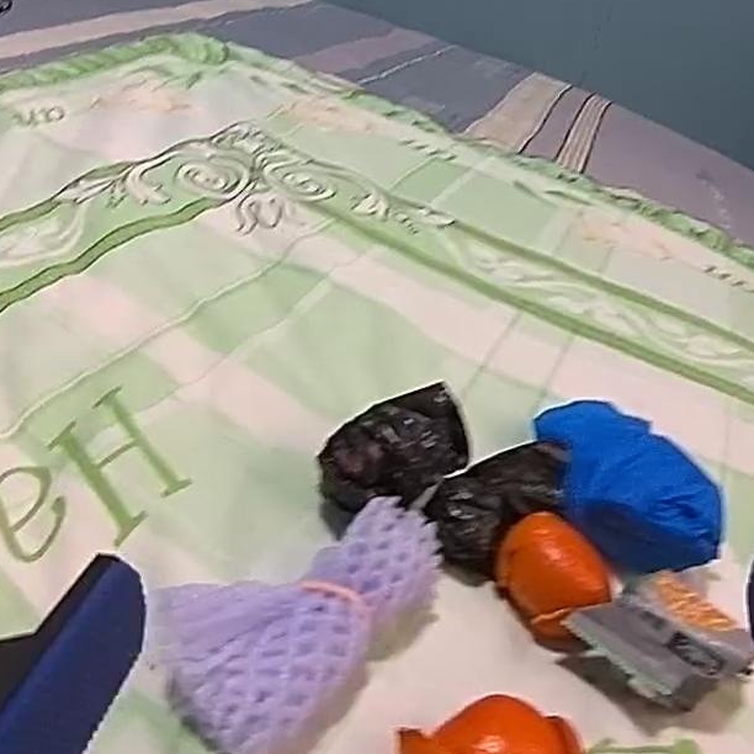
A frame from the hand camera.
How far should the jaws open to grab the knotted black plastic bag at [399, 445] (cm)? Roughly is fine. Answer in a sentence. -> Side to side, the width of the knotted black plastic bag at [399, 445] is about 5cm.
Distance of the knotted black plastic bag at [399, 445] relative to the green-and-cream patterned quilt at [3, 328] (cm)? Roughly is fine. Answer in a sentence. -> The 3D distance between the green-and-cream patterned quilt at [3, 328] and the knotted black plastic bag at [399, 445] comes to 24cm.
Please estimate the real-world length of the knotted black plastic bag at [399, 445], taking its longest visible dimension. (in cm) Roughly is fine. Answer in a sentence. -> The longest measurement of the knotted black plastic bag at [399, 445] is around 8cm.
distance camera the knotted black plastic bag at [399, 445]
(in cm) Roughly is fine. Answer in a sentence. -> The knotted black plastic bag at [399, 445] has a depth from the camera of 34cm.
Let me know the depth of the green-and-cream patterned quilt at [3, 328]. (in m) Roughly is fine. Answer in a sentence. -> Relative to the camera, the green-and-cream patterned quilt at [3, 328] sits at a depth of 0.38m.
